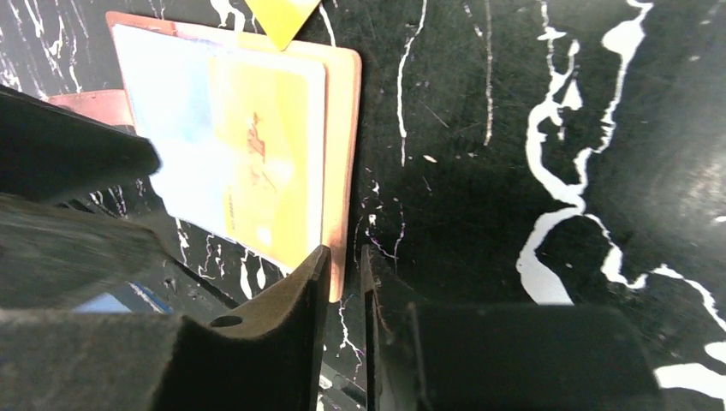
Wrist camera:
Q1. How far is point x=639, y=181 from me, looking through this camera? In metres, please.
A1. The depth is 0.090 m.

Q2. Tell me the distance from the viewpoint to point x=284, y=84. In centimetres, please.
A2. It's roughly 13.4 cm from the lens.

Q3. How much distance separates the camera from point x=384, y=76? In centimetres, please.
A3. Maybe 11.9 cm.

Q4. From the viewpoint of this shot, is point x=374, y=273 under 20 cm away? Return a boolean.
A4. True

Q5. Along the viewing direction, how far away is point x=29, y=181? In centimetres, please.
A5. Roughly 14.1 cm from the viewpoint.

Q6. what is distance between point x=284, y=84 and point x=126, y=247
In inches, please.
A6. I'd say 3.0 in.

